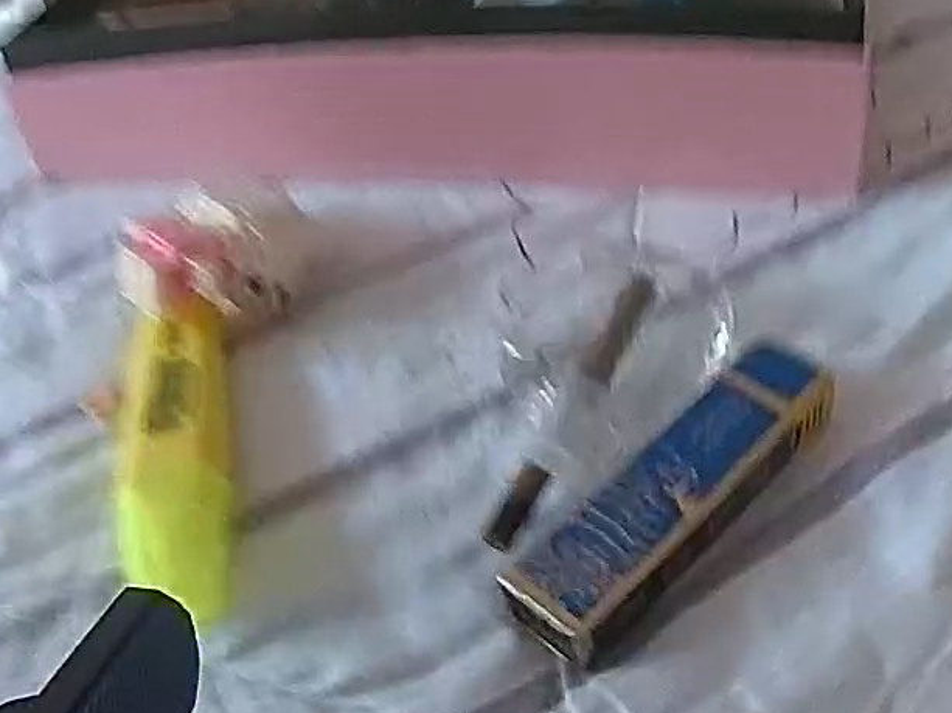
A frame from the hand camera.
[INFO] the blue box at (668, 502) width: 2.2 cm.
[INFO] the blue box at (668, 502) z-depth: 17.6 cm.
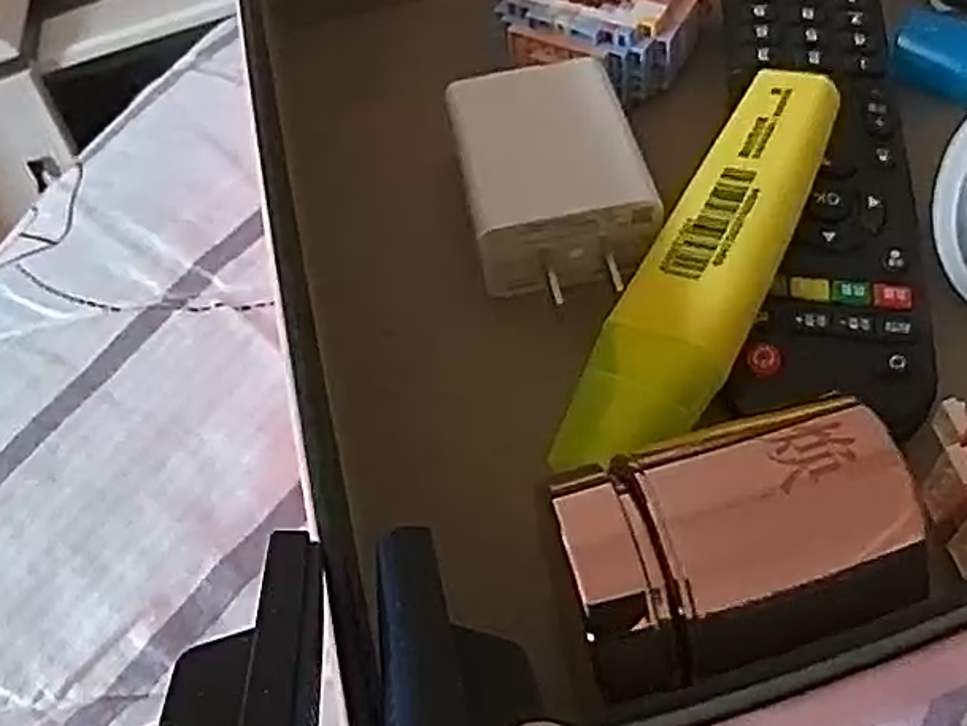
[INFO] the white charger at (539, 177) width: 3.8 cm.
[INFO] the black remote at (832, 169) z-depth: 19.1 cm.
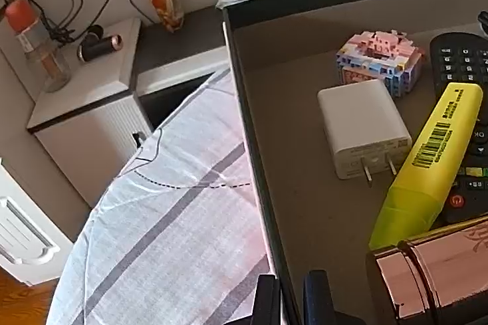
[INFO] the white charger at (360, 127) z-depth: 19.8 cm.
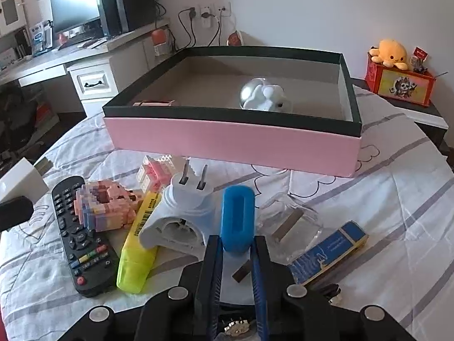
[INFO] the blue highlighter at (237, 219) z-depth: 11.5 cm.
